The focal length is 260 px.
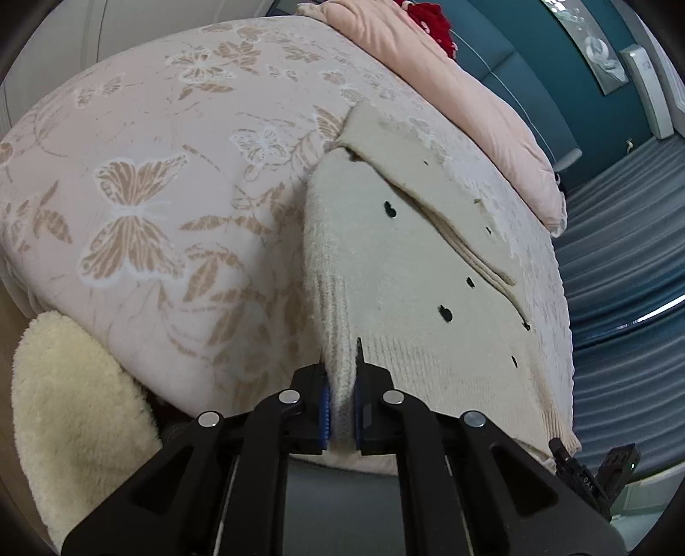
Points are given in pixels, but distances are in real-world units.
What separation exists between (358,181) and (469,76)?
1251 millimetres

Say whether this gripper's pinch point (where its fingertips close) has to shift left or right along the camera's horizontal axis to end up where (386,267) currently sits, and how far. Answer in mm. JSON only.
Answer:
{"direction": "right", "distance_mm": 40}

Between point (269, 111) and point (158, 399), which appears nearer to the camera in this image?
point (158, 399)

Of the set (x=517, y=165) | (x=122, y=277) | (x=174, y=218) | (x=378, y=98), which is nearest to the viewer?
(x=122, y=277)

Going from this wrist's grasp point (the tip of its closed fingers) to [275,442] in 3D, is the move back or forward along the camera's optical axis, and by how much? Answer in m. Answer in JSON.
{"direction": "back", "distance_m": 0.071}

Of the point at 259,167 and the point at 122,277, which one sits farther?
the point at 259,167

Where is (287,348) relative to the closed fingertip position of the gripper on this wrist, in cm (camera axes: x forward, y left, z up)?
(7.4, 4.3, -2.2)

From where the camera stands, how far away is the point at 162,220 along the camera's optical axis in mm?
174

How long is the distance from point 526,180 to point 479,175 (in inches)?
24.56

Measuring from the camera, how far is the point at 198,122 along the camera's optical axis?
0.721 feet

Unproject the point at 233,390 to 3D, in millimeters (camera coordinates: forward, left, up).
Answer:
(172, 81, -83)

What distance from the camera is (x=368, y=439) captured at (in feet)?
0.221

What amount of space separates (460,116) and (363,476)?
1.109m

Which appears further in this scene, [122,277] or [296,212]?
[296,212]

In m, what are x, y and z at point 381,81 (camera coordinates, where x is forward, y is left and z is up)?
(0.584, -0.110, 0.553)

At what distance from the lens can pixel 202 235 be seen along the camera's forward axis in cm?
19.2

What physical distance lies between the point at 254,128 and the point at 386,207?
0.605 feet

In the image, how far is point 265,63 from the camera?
32.6cm

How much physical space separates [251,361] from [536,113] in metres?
2.203

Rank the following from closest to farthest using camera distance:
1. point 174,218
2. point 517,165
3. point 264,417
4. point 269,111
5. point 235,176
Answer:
point 264,417, point 174,218, point 235,176, point 269,111, point 517,165

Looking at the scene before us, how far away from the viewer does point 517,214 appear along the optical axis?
3.037 feet

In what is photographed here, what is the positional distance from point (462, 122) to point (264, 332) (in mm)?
1051

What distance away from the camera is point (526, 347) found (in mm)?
395

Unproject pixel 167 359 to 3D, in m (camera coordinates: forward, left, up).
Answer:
(0.151, 0.124, -0.058)

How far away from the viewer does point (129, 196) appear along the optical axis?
15.9cm

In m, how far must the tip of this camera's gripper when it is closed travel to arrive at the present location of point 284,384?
0.092

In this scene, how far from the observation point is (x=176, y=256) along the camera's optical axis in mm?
174
